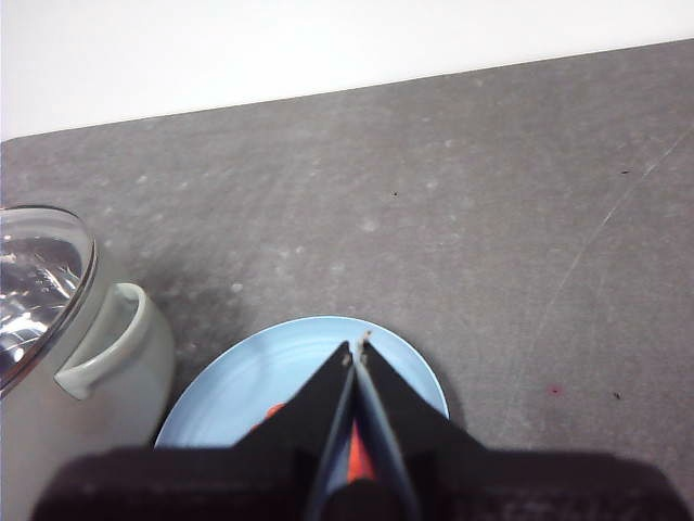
Give the depth of pixel (336, 264) relative to the camera.
~46.5 cm
Is it pixel (15, 175) or pixel (654, 329) that's farther from the camera?
Pixel (15, 175)
Guess how far the blue plate seen at (249, 385) is from the lens.
~37.7 cm
Range to pixel (604, 208)?
~44.1 cm
Can you estimate how far pixel (604, 208) is from the blue plate seen at (249, 385)?
~34.2 cm
Please report the distance between the lens and pixel (659, 342).
~33.5 cm
